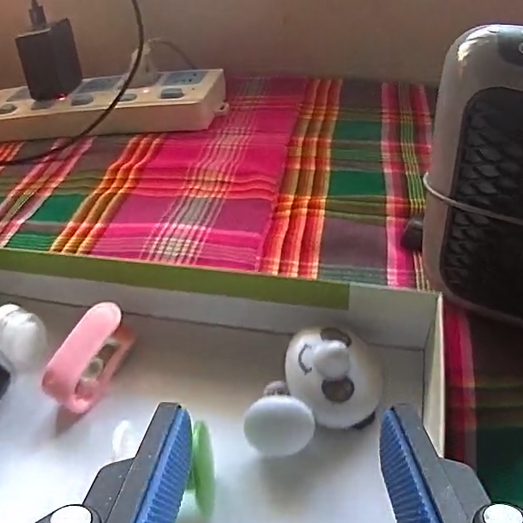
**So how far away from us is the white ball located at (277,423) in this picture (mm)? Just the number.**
182

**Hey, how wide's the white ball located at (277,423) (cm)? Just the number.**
2.5

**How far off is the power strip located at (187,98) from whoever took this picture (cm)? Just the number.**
38.7

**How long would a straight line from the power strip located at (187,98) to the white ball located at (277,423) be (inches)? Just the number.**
11.4

